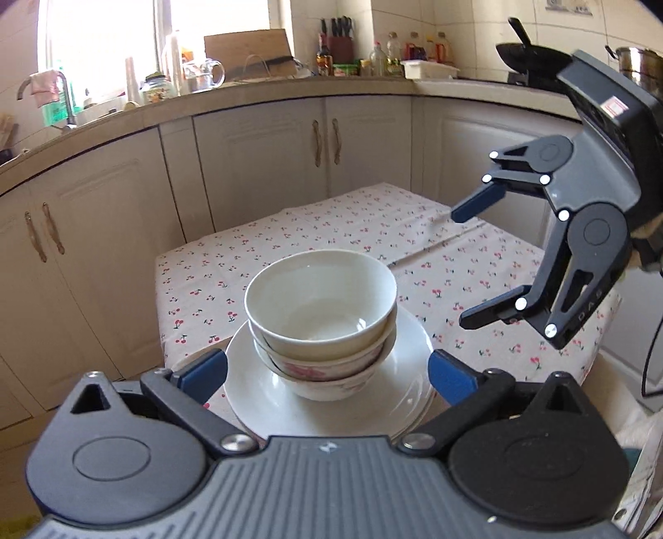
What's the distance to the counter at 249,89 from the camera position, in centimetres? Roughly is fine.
62 cm
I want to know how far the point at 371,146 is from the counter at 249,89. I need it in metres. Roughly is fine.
0.46 m
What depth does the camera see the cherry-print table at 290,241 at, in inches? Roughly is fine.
20 in
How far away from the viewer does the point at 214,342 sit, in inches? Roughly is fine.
13 in
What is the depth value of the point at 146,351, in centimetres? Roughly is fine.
82 cm
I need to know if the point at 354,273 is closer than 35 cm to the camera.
Yes
